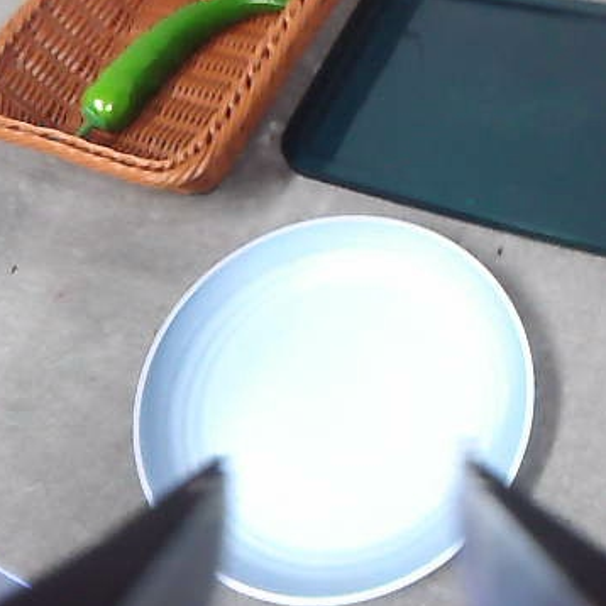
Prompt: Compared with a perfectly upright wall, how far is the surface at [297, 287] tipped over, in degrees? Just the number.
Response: 89

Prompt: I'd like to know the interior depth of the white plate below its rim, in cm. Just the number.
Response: 2

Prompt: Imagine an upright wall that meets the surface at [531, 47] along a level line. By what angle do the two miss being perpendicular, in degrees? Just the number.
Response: 1

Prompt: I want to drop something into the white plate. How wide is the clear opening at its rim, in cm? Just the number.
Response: 19

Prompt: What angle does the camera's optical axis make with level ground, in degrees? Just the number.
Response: 58

